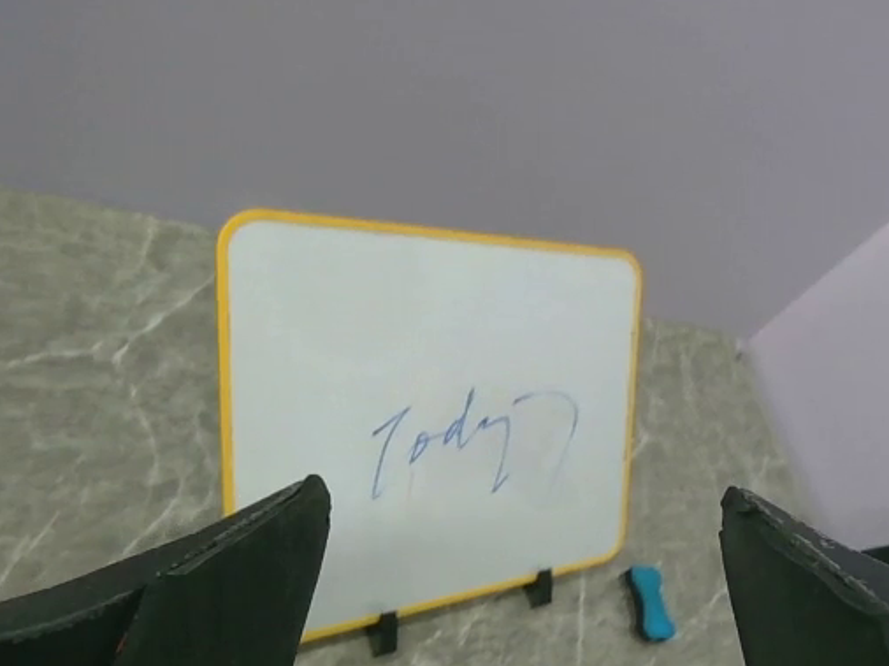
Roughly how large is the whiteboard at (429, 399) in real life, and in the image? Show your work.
Actual size ≈ 27.8 cm
Edge pixels: (429, 229), (429, 607)
Size in the image = 607 - 229 = 378 px
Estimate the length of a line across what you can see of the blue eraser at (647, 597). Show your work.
Actual size ≈ 6.9 cm
Edge pixels: (639, 567), (658, 640)
Size in the image = √((658 - 639)² + (640 - 567)²) = 75 px
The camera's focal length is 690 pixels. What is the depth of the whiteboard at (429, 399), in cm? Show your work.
Depth = focal length × actual size / size in the image = 690 × 27.8 / 378 = 50.7 cm
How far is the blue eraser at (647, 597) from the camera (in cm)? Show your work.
Depth = focal length × actual size / size in the image = 690 × 6.9 / 75 = 63.5 cm
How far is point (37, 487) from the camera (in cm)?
44.5
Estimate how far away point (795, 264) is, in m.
0.92
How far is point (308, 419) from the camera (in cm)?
44.2
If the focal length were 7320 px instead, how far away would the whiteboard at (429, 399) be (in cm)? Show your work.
Depth = focal length × actual size / size in the image = 7320 × 27.8 / 378 = 538.3 cm
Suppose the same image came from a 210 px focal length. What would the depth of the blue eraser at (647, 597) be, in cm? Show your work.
Depth = focal length × actual size / size in the image = 210 × 6.9 / 75 = 19.3 cm
